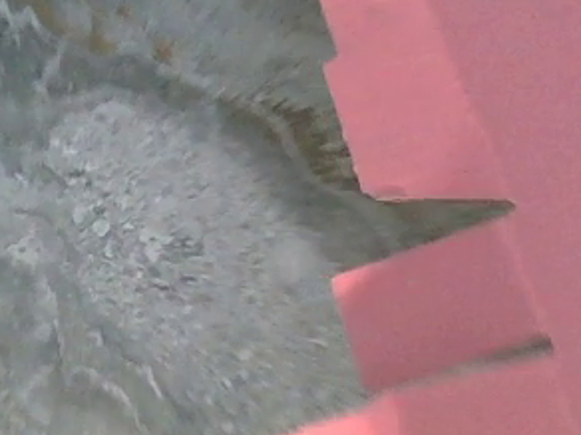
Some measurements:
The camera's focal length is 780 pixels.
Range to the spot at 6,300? about 17.4 centimeters
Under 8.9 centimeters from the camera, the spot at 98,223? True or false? false
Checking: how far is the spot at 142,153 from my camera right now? about 19.0 centimeters
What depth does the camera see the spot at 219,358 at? about 18.8 centimeters
